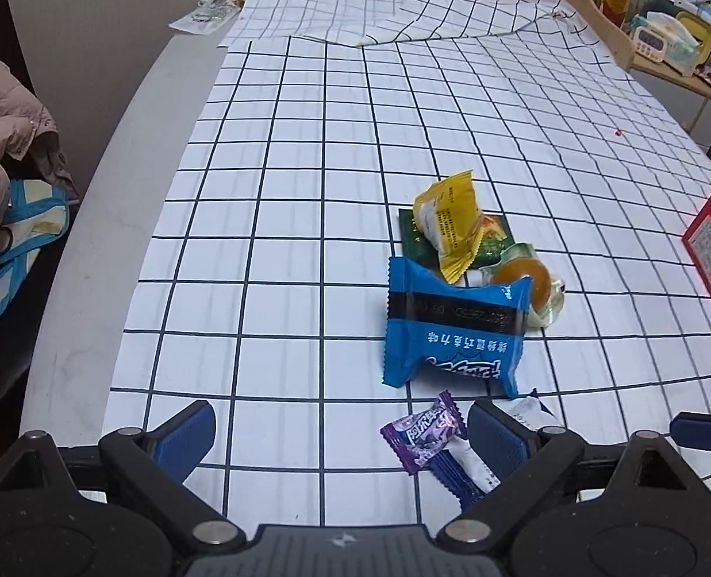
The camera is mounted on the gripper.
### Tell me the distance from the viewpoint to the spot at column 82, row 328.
230 mm

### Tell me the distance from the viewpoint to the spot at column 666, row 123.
508 mm

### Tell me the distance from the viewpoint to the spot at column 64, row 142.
901 mm

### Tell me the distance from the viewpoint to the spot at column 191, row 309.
246 mm

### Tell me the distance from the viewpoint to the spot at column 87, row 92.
817 mm

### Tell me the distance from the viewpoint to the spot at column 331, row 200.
313 mm

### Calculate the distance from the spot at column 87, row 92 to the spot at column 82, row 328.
911 mm

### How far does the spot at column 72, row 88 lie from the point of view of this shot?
798 mm

